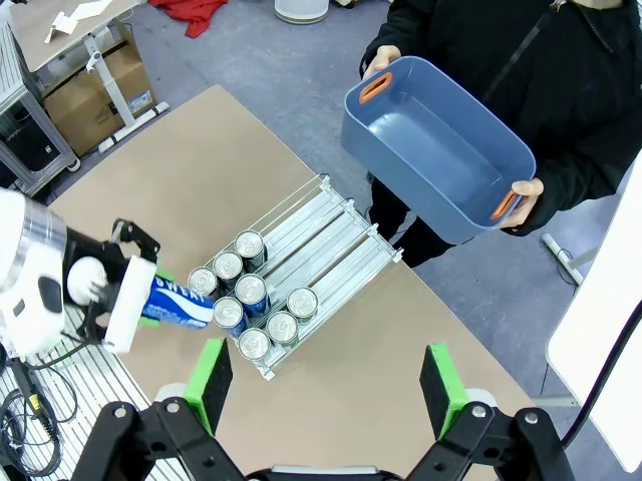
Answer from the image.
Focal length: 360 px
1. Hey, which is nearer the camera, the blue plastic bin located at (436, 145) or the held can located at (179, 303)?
held can
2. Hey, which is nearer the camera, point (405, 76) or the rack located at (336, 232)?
point (405, 76)
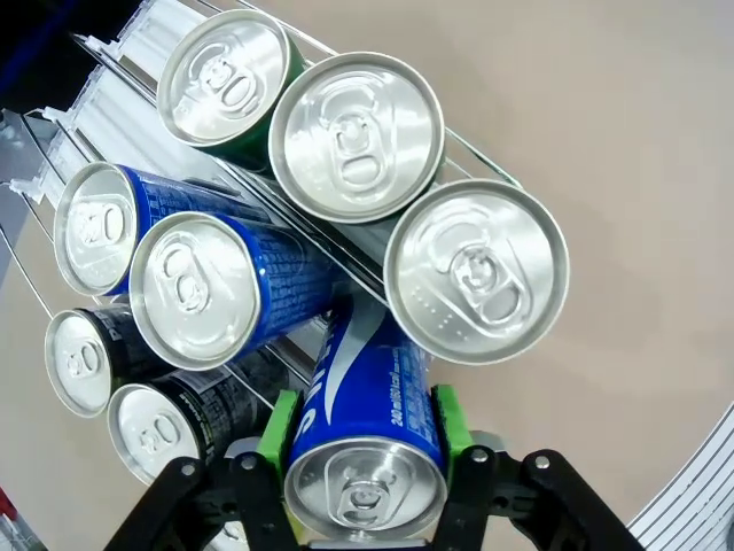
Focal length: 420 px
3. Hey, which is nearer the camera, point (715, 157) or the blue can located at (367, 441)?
blue can located at (367, 441)
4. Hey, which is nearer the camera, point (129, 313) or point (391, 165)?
point (391, 165)
